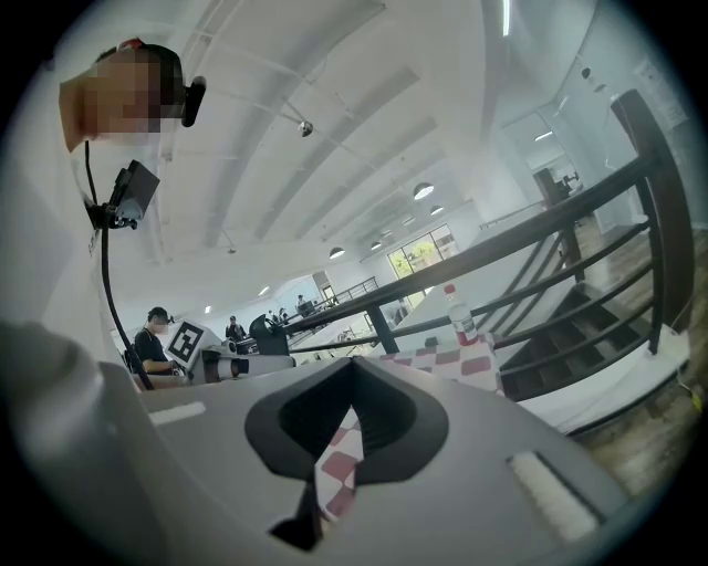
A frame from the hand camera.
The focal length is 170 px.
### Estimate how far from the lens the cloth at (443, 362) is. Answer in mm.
It's about 490 millimetres away.

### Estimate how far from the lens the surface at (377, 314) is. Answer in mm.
It's about 833 millimetres away.

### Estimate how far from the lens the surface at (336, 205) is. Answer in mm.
It's about 4575 millimetres away.

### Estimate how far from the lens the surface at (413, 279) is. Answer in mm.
It's about 686 millimetres away.

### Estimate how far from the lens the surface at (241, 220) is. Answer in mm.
It's about 3619 millimetres away.

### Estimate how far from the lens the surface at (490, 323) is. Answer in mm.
It's about 1630 millimetres away.

